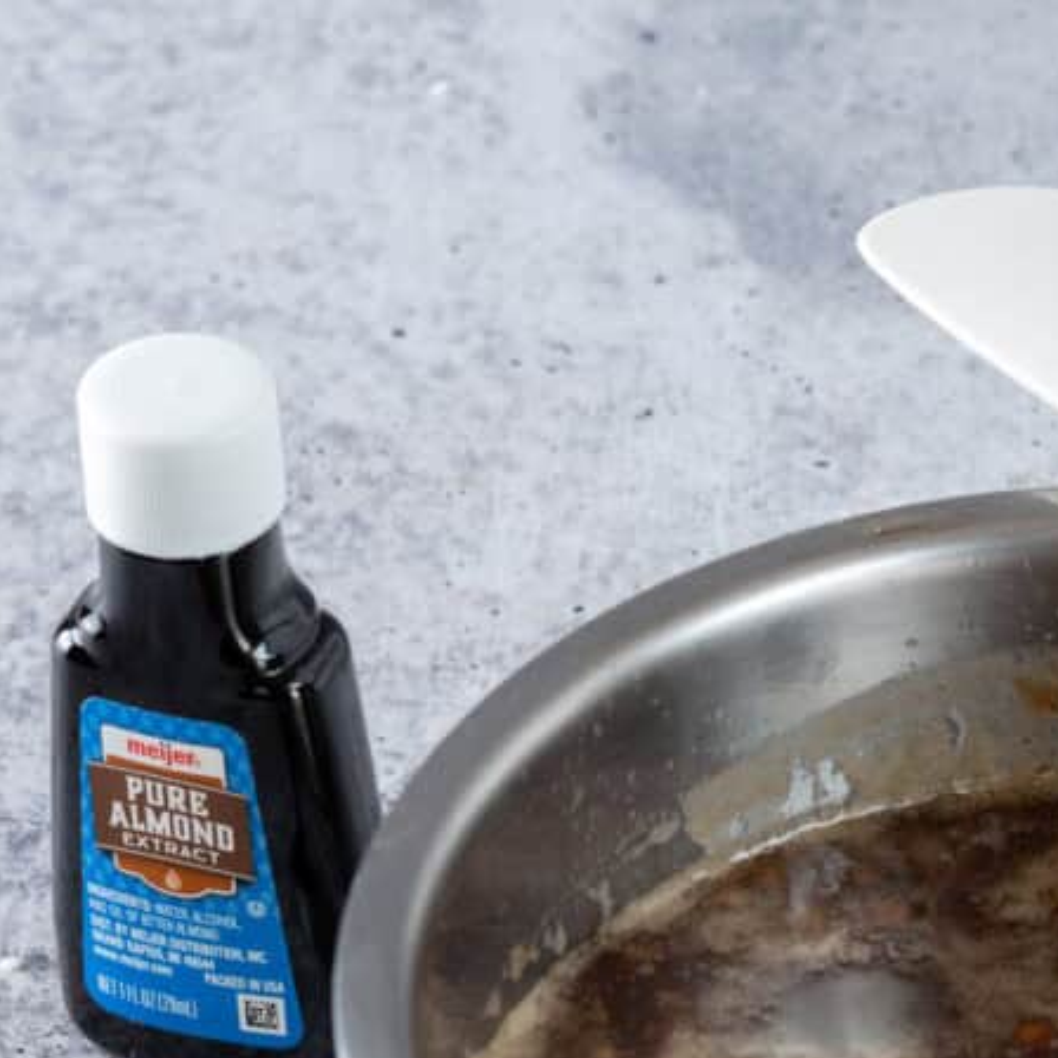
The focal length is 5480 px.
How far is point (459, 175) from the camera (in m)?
0.795
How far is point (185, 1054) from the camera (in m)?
0.639
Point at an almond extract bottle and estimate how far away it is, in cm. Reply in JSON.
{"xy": [201, 735], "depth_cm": 60.7}
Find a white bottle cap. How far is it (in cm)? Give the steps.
Pixel: (180, 445)
Endpoints: (159, 336), (201, 556)
Span in pixels = sqrt((201 - 159)**2 + (556 - 336)**2) = 224 px
Physical span ~ 2.4 cm
Distance from the camera = focal length * physical span / span in pixels = 5480 * 2.4 / 224 = 58.7 cm
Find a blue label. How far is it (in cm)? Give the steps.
Pixel: (180, 882)
Endpoints: (133, 707), (225, 1040)
Span in pixels = sqrt((225 - 133)**2 + (1040 - 707)**2) = 345 px
Physical span ~ 3.9 cm
Distance from the camera = focal length * physical span / span in pixels = 5480 * 3.9 / 345 = 61.9 cm
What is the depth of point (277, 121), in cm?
81.0
